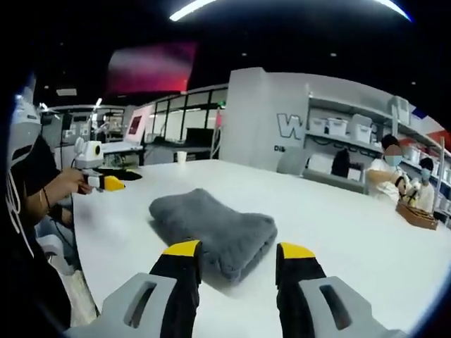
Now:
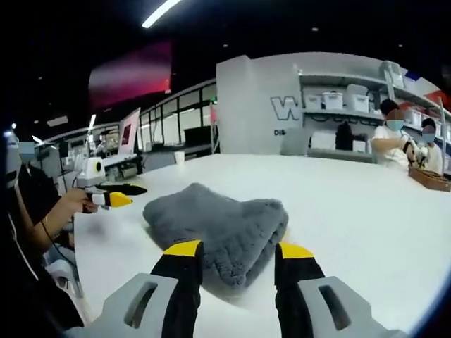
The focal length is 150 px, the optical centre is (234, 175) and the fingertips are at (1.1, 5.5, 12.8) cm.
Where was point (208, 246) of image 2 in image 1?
[213, 245]
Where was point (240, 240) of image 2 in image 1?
[240, 244]
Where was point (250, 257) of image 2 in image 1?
[246, 258]
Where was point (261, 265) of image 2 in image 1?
[253, 266]
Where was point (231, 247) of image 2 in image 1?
[232, 248]
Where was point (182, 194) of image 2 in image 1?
[188, 197]
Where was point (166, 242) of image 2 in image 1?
[171, 238]
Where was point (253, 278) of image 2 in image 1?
[246, 274]
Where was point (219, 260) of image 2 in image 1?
[222, 258]
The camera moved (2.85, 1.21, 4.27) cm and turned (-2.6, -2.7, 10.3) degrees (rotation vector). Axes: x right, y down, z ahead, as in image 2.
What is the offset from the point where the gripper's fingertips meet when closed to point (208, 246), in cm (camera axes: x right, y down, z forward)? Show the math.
Match in image 1: (213, 245)
Lens distortion: too large to triangulate
Depth by eye ≈ 16.4 cm
Right of the camera ≈ -3.1 cm
Down from the camera ≈ 8.5 cm
Offset = (right, down, depth) - fingertips = (-3.1, 8.5, 16.4) - (1.1, 5.5, 12.8) = (-4.2, 3.0, 3.6) cm
Is that point where the fingertips would close? no
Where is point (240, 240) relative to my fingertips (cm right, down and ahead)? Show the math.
Match in image 1: (240, 244)
Lens distortion: too large to triangulate
Depth by eye ≈ 17.1 cm
Right of the camera ≈ 0.8 cm
Down from the camera ≈ 7.9 cm
Offset = (right, down, depth) - fingertips = (0.8, 7.9, 17.1) - (1.1, 5.5, 12.8) = (-0.3, 2.4, 4.3) cm
Is that point where the fingertips would close? no
